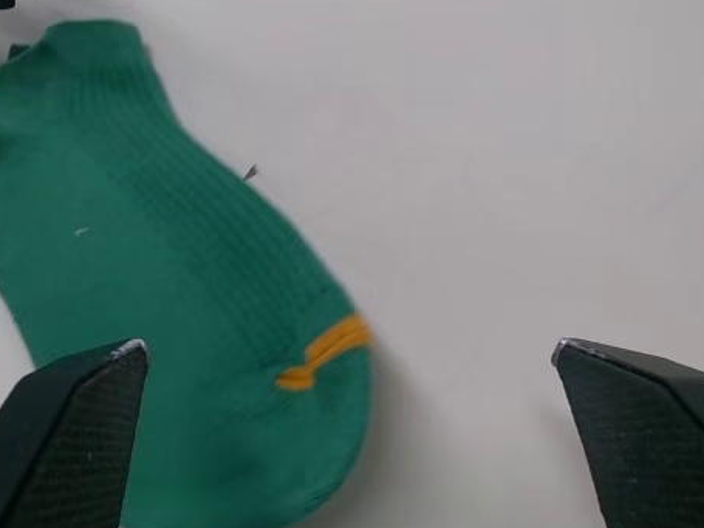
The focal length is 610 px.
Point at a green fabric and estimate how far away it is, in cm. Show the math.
Position in the image: (113, 233)
Opposite edges: (30, 353), (267, 203)
Size in pixels = √((267 − 30)² + (353 − 203)²) = 280 px
Physical size ≈ 7.5 cm
Depth = focal length × physical size ÷ size in pixels = 610 × 7.5 ÷ 280 = 16.3 cm
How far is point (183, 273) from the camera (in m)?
0.162
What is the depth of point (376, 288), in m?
0.153
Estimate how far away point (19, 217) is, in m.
0.184
